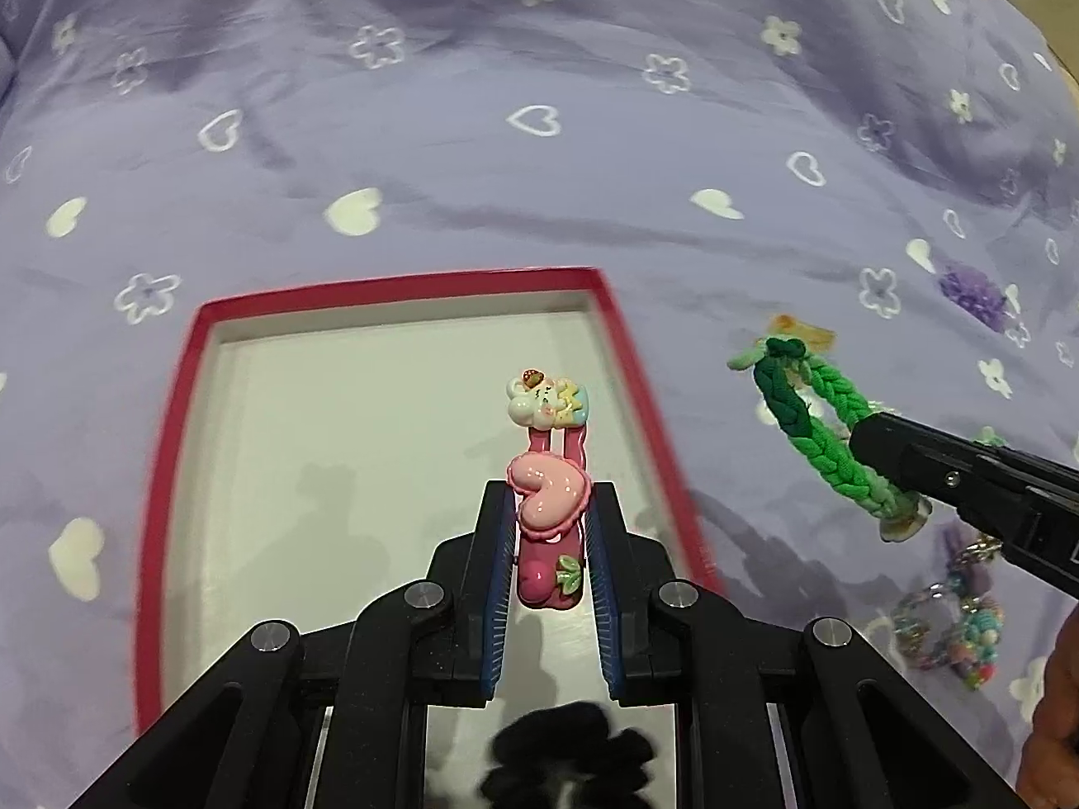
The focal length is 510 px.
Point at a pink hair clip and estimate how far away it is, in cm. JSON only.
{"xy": [551, 483], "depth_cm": 11.7}
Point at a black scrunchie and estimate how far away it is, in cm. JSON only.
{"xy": [564, 744], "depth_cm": 13.3}
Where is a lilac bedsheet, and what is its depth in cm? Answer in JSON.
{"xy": [683, 62], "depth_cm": 39.1}
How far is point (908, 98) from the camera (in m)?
0.387
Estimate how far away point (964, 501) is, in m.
0.112
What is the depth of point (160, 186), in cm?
27.0
